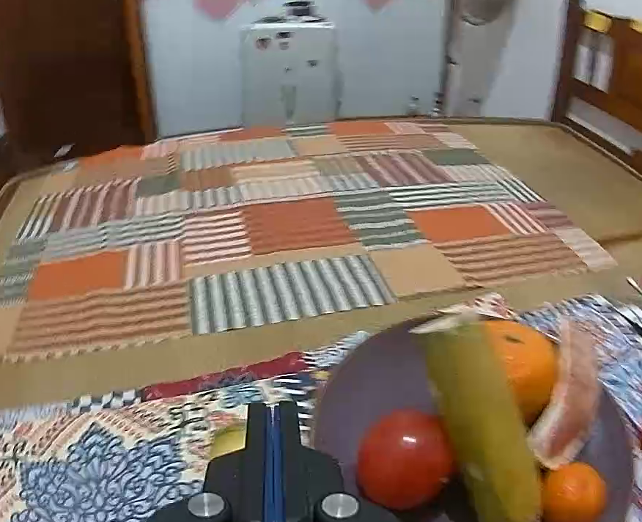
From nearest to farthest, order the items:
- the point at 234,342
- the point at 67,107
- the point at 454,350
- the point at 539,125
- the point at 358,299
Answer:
the point at 454,350
the point at 234,342
the point at 358,299
the point at 539,125
the point at 67,107

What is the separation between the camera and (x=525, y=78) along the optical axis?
1.70 metres

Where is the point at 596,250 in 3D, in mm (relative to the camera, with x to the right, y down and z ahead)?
(565, -34, 798)

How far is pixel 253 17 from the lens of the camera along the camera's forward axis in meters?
1.78

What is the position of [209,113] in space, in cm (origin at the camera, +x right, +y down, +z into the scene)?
(-50.1, -69.2, 196.6)

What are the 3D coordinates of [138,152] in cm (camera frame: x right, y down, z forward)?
(-48.3, -30.1, 112.4)

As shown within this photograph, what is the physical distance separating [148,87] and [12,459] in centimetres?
188.5

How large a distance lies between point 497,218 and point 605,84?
94.3 centimetres

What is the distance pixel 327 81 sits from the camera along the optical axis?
1.66 metres

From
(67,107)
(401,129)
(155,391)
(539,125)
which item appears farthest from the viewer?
(67,107)

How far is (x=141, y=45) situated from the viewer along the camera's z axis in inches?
65.22

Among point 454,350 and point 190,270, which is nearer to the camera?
point 454,350

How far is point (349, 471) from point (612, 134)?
1.61 m

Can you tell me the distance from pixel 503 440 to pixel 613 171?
1.36 metres

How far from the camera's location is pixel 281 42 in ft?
5.07

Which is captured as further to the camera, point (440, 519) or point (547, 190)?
point (547, 190)

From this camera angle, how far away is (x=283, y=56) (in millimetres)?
1573

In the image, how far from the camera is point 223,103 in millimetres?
1961

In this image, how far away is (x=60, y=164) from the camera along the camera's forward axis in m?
1.09

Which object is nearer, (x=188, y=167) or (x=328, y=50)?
(x=188, y=167)

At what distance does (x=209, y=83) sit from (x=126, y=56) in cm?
71.6

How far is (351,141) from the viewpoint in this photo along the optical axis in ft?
3.88

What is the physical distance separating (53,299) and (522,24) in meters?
1.97
